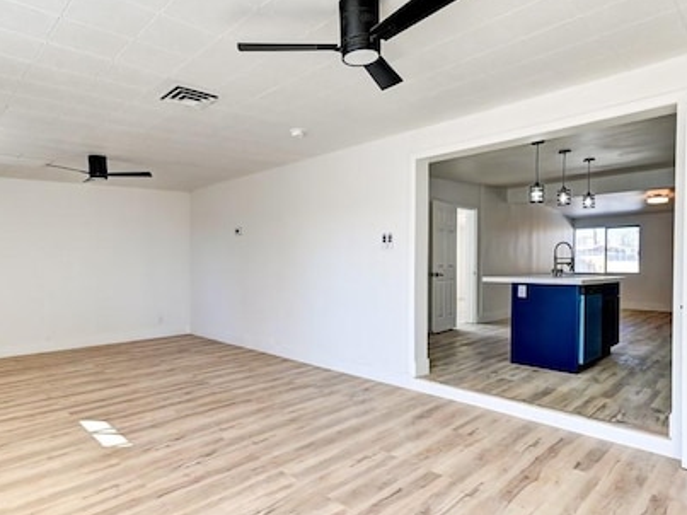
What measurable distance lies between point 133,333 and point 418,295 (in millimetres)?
5199

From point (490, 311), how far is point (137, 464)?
300 inches

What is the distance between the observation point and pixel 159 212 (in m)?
7.79

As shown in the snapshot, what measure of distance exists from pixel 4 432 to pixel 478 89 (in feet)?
14.7

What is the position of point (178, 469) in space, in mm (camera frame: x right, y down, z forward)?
(-1042, 1331, 2760)

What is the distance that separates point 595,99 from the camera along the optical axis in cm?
346

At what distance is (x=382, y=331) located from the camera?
16.2 feet

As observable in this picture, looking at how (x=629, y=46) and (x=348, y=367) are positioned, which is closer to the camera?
(x=629, y=46)

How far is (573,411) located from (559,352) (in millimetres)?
1495

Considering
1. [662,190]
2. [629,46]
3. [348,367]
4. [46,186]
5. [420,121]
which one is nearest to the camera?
[629,46]

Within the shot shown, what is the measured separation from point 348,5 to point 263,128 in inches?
91.1

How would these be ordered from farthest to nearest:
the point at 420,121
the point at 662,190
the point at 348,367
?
1. the point at 662,190
2. the point at 348,367
3. the point at 420,121

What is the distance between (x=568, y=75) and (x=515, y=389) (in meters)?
2.72

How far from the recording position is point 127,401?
4138 millimetres

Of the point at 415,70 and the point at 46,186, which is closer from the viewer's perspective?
the point at 415,70

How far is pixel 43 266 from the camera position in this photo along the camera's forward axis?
6.57 metres

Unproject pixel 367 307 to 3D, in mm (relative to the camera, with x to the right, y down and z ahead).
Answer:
(247, 568, 5095)

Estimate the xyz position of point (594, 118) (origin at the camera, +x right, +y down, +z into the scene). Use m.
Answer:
(1.81, -1.00, 3.47)

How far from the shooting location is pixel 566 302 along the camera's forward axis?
5.10m

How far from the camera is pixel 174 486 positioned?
8.36 ft

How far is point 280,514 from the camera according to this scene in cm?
230

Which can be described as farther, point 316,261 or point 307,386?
point 316,261

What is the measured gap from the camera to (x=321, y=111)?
3938mm
